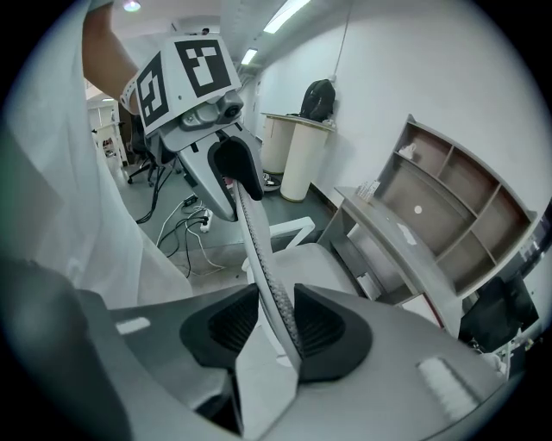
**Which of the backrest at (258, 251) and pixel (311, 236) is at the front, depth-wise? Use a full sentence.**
From the camera's viewpoint, the closer of the backrest at (258, 251) and pixel (311, 236) is the backrest at (258, 251).

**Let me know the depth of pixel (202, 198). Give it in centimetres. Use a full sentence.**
In camera coordinates, pixel (202, 198) has a depth of 13.1 cm.

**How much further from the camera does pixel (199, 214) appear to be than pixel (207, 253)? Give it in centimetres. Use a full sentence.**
The depth offset of pixel (199, 214) relative to pixel (207, 253) is 14.7 cm.

